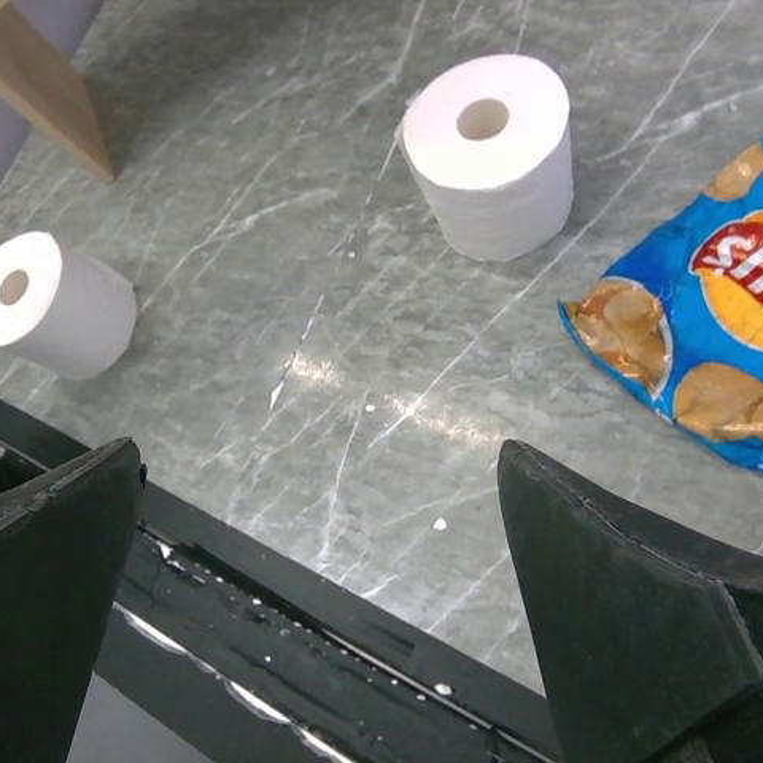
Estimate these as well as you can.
- Which way, right or left, is the wrong direction to pan the camera to centre the blue snack bag near <711, 318>?
1. left
2. right
- 1
- Measuring the bare white paper towel roll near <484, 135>'s sideways offset from the gripper along the camera's left-to-right axis, is it positive or negative?
1. negative
2. positive
- 2
